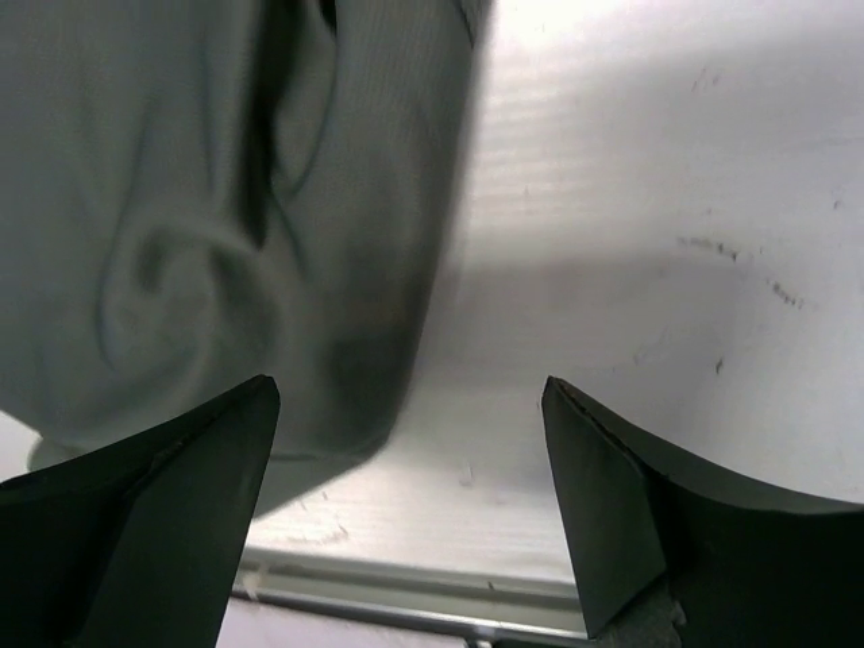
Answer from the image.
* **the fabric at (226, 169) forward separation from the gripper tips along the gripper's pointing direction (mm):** 42
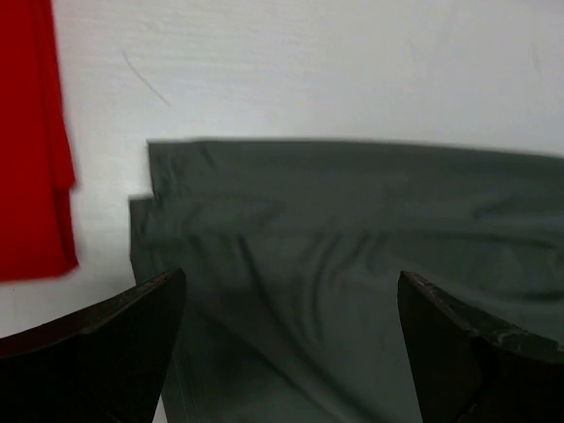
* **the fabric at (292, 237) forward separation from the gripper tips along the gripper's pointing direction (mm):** 81
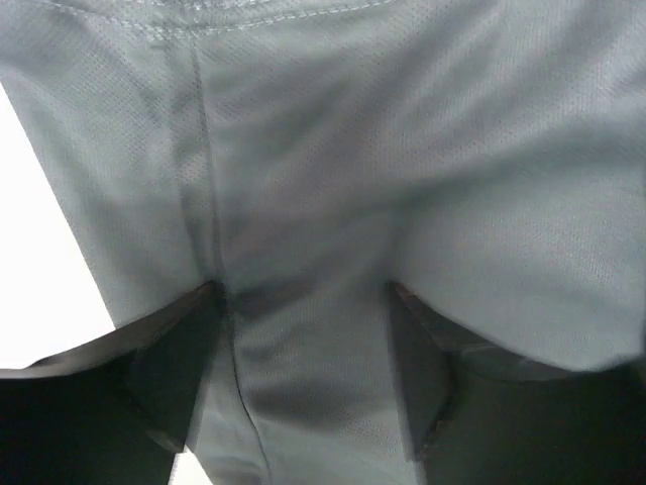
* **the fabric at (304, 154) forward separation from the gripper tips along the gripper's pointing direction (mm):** 25
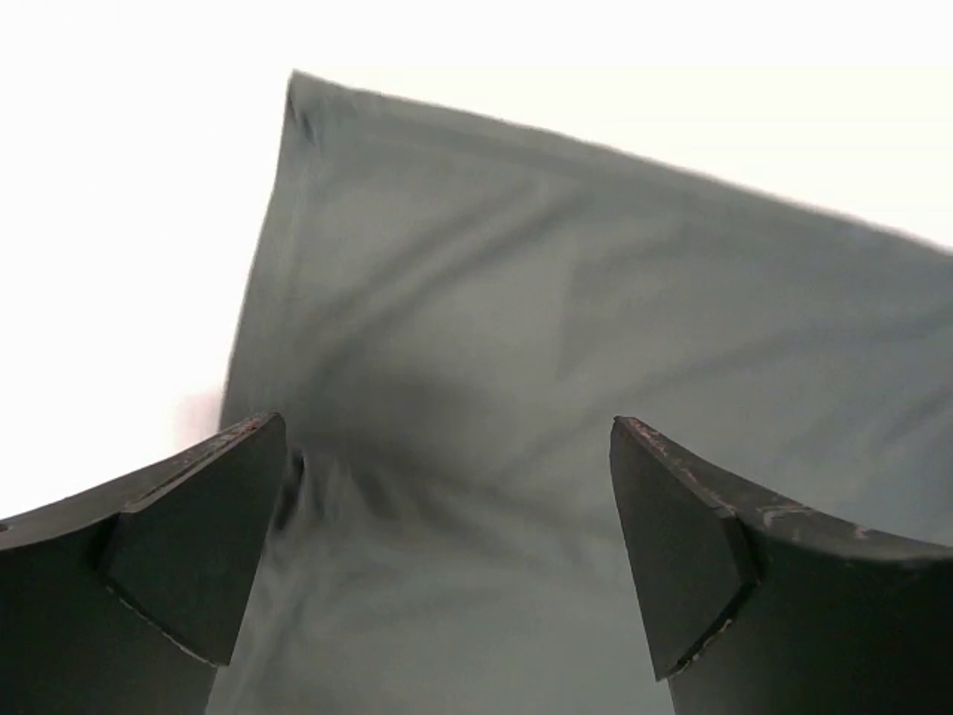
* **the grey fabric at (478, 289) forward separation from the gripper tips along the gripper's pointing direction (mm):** 99
